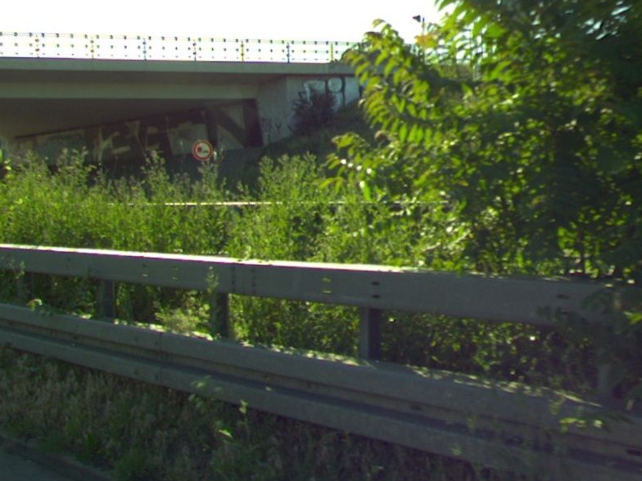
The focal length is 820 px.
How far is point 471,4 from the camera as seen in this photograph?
12.4 ft

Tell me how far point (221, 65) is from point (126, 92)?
503cm

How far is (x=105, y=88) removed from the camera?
39.5m

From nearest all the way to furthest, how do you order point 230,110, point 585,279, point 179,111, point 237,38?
point 585,279
point 237,38
point 230,110
point 179,111

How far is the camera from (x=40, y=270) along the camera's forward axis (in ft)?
20.5

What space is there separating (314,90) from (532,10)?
35449mm

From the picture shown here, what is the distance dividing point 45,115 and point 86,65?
12.9 metres

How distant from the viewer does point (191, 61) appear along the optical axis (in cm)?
3793

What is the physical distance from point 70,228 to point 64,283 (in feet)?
1.85

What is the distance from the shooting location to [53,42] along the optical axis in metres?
36.3

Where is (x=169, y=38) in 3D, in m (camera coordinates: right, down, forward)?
(-6.84, -9.02, 37.57)

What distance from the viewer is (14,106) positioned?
1685 inches

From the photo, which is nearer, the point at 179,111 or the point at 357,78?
the point at 357,78

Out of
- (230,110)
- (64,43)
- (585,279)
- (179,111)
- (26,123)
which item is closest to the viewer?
(585,279)

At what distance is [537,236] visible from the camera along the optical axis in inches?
136

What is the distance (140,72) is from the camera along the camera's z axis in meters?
38.1

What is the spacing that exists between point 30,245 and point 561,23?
564cm

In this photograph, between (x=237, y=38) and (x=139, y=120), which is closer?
(x=237, y=38)

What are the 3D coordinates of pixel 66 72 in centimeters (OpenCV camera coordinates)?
(-1133, -738, 3729)

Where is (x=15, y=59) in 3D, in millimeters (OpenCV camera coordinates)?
(-12993, -7586, 35738)

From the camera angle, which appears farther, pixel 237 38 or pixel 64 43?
pixel 237 38

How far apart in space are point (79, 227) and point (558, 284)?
16.4 feet

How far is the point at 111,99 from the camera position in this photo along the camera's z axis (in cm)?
4090
